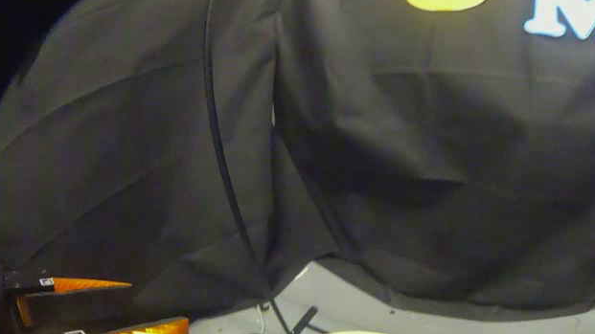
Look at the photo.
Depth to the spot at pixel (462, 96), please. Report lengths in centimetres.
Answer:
74.8 cm
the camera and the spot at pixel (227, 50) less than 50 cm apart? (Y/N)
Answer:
N
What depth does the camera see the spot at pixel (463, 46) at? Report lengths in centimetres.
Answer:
71.3 cm
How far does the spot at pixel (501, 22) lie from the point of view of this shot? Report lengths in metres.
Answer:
0.630 m
